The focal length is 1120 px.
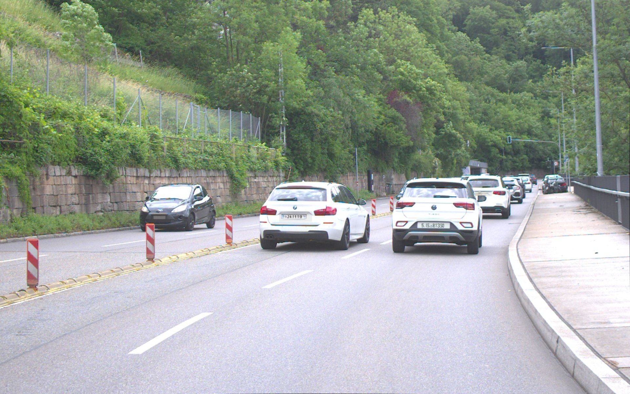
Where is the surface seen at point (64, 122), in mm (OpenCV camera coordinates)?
(-7290, -2055, 33047)

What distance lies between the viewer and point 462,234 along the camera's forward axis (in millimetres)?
22013

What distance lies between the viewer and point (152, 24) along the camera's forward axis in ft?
215

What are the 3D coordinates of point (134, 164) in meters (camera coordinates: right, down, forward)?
(-5.97, -0.94, 37.61)

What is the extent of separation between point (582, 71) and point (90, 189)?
101ft

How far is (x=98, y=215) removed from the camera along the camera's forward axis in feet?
112

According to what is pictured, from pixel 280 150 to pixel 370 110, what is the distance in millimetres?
22766

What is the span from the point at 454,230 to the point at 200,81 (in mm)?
46490

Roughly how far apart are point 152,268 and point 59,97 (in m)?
17.2

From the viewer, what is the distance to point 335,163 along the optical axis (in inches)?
2705

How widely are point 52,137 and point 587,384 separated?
25.1 m

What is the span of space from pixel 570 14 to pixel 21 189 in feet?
81.5

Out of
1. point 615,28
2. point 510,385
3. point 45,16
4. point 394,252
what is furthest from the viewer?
point 45,16

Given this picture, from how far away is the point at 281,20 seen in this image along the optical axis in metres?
65.2

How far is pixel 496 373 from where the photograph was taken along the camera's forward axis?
8.94m

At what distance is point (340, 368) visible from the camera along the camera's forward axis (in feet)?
30.1

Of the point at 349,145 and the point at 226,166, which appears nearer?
the point at 226,166

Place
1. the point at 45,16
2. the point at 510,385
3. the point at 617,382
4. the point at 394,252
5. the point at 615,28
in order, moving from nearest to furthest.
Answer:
the point at 617,382, the point at 510,385, the point at 394,252, the point at 615,28, the point at 45,16

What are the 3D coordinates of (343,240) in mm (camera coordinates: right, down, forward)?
(614, 958, 23008)

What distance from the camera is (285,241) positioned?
23.5m

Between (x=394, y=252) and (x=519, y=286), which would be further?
(x=394, y=252)

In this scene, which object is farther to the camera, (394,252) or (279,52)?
(279,52)

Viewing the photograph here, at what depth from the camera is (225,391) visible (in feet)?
26.9
